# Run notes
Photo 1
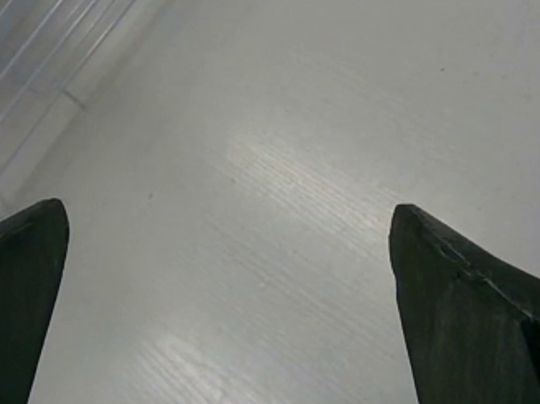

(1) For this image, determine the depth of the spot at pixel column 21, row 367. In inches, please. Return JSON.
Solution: {"estimate_in": 4.9}
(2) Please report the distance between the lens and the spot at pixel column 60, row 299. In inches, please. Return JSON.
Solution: {"estimate_in": 18.2}
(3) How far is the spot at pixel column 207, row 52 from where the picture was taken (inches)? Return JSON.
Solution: {"estimate_in": 18.6}
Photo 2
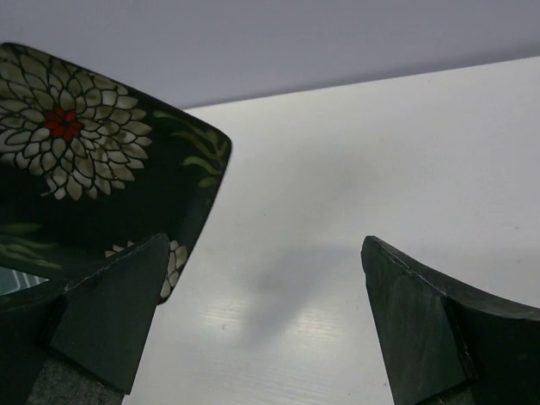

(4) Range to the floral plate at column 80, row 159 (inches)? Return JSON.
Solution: {"estimate_in": 11.6}
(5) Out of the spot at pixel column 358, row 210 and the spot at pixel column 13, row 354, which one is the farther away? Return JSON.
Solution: {"estimate": "spot at pixel column 358, row 210"}
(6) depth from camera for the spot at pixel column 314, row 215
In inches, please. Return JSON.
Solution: {"estimate_in": 19.0}
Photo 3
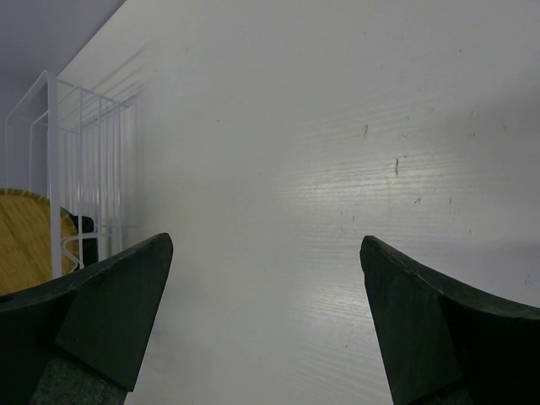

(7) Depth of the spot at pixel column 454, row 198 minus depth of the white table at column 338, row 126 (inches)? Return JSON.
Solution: {"estimate_in": -2.2}
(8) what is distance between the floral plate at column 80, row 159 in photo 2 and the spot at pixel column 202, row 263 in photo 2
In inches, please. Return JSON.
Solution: {"estimate_in": 10.5}
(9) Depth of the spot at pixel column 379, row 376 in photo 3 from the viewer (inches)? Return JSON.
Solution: {"estimate_in": 9.6}
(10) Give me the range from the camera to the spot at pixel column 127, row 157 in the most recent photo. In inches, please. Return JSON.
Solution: {"estimate_in": 20.8}
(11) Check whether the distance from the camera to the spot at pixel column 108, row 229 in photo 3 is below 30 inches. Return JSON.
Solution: {"estimate": true}
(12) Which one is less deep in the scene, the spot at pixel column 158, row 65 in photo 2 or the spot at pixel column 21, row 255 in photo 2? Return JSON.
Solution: {"estimate": "spot at pixel column 21, row 255 in photo 2"}
